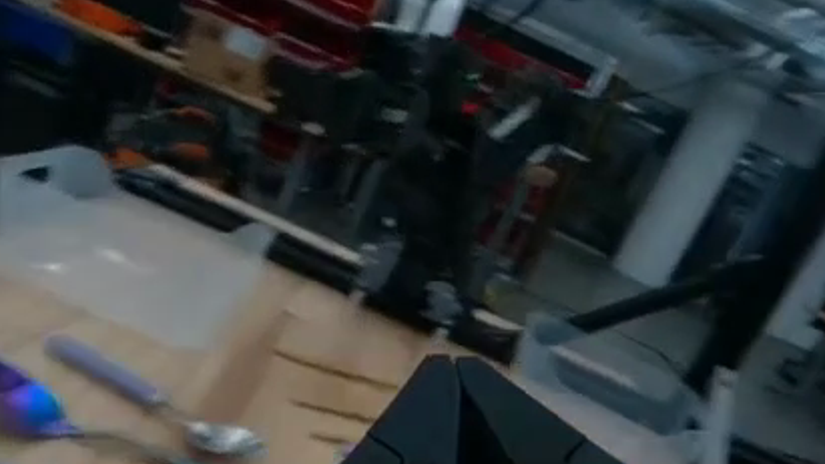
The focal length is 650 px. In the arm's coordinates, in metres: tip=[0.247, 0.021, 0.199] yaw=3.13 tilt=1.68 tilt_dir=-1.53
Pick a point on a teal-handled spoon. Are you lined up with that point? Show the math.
Teal-handled spoon: at (21, 402)
Going straight down, the gripper lands: below the image
Offset right in the image ≈ -0.154 m
Offset up in the image ≈ 0.215 m
Image right, in the arm's axes = (cos(yaw), sin(yaw)) = (cos(3.13), sin(3.13)) = (-1.000, 0.012)
Image up, in the arm's axes = (-sin(yaw), cos(yaw)) = (-0.012, -1.000)
Move = offset right × image right + offset up × image up = -0.154 × (-1.000, 0.012) + 0.215 × (-0.012, -1.000) = (0.151, -0.217) m
New position = tip + move = (0.247, 0.021) + (0.151, -0.217) = (0.398, -0.196) m
Length of the move = √(0.151² + (-0.217)²) = 0.264 m
Lined up (within 0.02 m)? 0.264 ≥ 0.02, so no
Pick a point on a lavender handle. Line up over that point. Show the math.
Lavender handle: at (79, 354)
Going straight down, the gripper lands: below the image
Offset right in the image ≈ -0.164 m
Offset up in the image ≈ 0.306 m
Image right, in the arm's axes = (cos(yaw), sin(yaw)) = (cos(3.13), sin(3.13)) = (-1.000, 0.012)
Image up, in the arm's axes = (-sin(yaw), cos(yaw)) = (-0.012, -1.000)
Move = offset right × image right + offset up × image up = -0.164 × (-1.000, 0.012) + 0.306 × (-0.012, -1.000) = (0.160, -0.308) m
New position = tip + move = (0.247, 0.021) + (0.160, -0.308) = (0.407, -0.287) m
Length of the move = √(0.160² + (-0.308)²) = 0.347 m
Lined up to begin with (within 0.02 m)? 0.347 ≥ 0.02, so no
